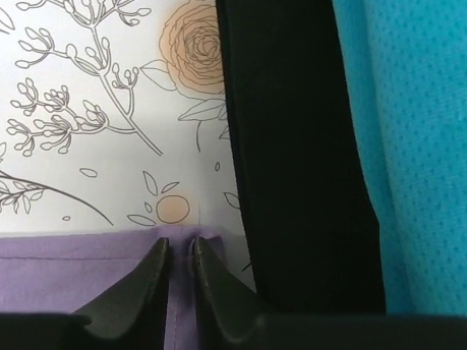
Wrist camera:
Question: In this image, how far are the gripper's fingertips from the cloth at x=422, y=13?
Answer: 10.6 cm.

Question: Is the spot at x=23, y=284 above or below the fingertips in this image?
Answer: Below.

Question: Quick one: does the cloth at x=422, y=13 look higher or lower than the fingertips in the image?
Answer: Higher.

